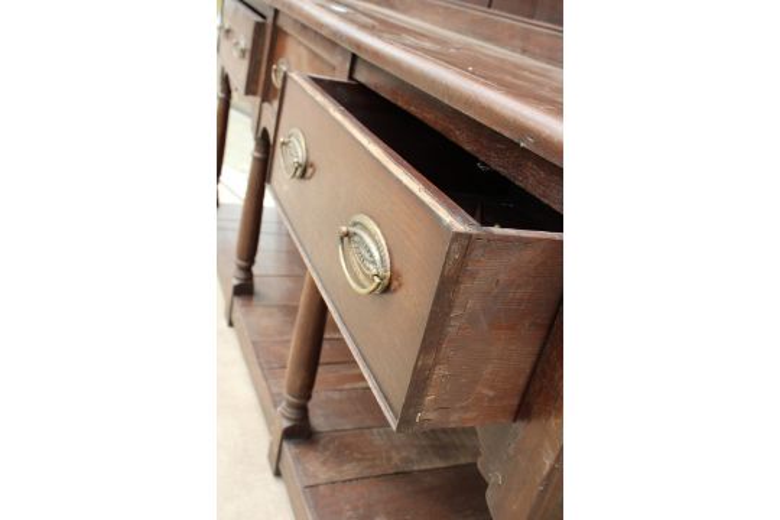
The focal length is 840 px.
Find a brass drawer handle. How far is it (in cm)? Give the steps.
Position in the image: (364, 256)
Edge pixels: (354, 215), (373, 293)
Apparent span = sqrt((373 - 354)^2 + (293 - 215)^2) = 80 px
Physical span: about 8.5 cm
Distance = focal length * physical span / apparent span = 840 * 8.5 / 80 = 89.2 cm
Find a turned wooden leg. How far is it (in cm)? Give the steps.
Position in the image: (299, 371)
Edge pixels: (278, 474), (311, 275)
Apparent span = sqrt((311 - 278)^2 + (474 - 275)^2) = 202 px
Physical span: about 33.0 cm
Distance = focal length * physical span / apparent span = 840 * 33.0 / 202 = 137.2 cm
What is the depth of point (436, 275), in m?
0.77
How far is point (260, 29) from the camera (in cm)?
169.1
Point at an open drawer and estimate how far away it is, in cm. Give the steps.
Position in the image: (418, 253)
Edge pixels: (296, 74), (516, 409)
Apparent span = sqrt((516 - 296)^2 + (409 - 74)^2) = 401 px
Physical span: about 40.8 cm
Distance = focal length * physical span / apparent span = 840 * 40.8 / 401 = 85.5 cm
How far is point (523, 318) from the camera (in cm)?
81.5
